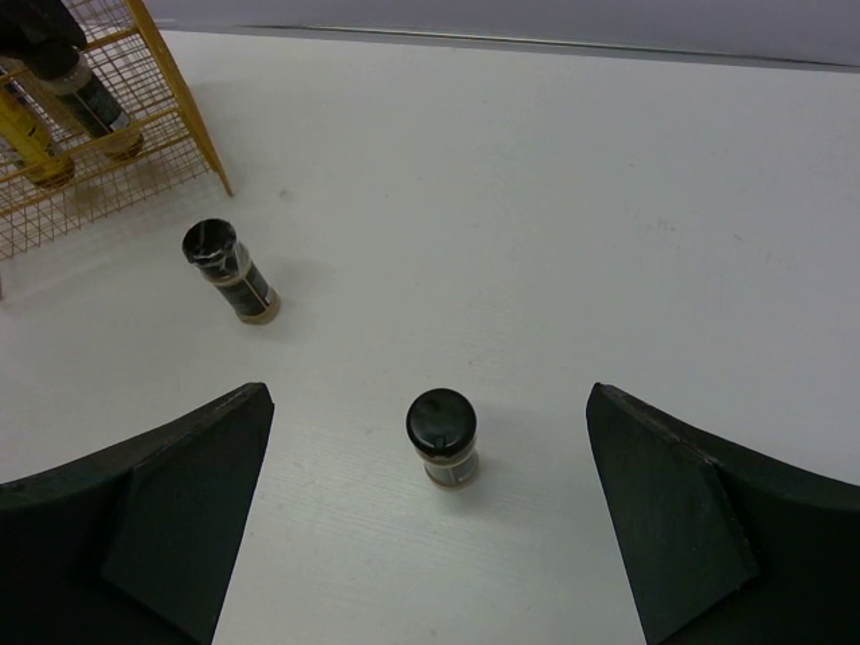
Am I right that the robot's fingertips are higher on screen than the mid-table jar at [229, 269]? No.
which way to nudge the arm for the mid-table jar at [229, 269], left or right left
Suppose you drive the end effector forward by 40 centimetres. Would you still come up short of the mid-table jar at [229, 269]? No.
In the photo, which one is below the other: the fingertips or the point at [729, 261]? The fingertips.
